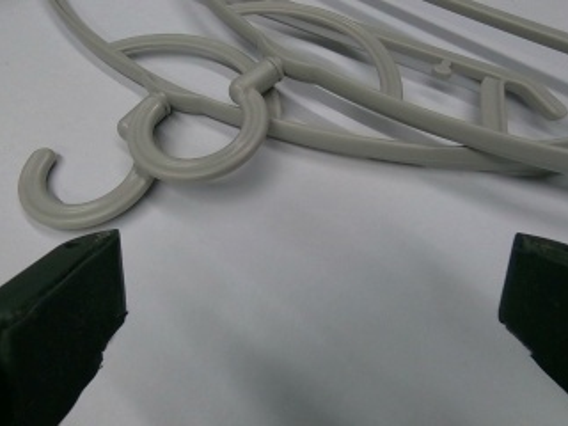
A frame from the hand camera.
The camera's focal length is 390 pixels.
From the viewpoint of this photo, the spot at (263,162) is 0.18 meters away.
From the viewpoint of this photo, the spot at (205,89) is 0.21 meters away.
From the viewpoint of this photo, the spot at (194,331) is 0.14 meters away.
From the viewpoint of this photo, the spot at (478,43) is 0.24 meters away.
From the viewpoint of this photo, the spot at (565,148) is 0.17 meters away.
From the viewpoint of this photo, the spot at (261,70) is 0.18 meters away.
